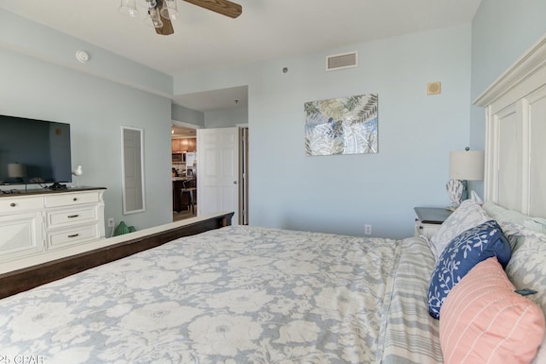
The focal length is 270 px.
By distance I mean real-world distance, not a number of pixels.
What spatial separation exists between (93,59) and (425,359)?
410cm

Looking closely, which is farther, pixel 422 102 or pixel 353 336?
pixel 422 102

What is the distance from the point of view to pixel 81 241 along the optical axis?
295cm

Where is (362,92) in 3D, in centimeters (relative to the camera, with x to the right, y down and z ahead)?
(107, -108, 319)

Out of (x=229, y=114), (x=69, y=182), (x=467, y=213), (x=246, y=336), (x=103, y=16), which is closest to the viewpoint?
(x=246, y=336)

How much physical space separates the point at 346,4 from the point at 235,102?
2811mm

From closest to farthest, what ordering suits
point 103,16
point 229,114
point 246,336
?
1. point 246,336
2. point 103,16
3. point 229,114

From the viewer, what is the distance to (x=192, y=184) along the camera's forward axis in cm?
790

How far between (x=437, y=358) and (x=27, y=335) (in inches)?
46.3

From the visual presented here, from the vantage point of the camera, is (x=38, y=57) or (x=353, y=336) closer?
(x=353, y=336)

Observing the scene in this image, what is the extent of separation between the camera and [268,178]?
3.81m

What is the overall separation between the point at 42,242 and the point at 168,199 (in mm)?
2082

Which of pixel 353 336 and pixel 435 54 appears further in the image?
pixel 435 54

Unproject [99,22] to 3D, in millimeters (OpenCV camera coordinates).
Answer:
(-1759, -1625, 2757)

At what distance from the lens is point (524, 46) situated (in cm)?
150

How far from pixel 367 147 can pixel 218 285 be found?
8.38 ft

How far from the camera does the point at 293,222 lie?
3.65m

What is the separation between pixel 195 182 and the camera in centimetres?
798

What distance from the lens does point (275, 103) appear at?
3684mm

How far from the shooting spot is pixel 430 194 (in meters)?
2.97

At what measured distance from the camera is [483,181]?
7.06ft

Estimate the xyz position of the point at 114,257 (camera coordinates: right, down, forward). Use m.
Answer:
(-0.97, 0.46, 1.70)

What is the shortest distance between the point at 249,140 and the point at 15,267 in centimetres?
292
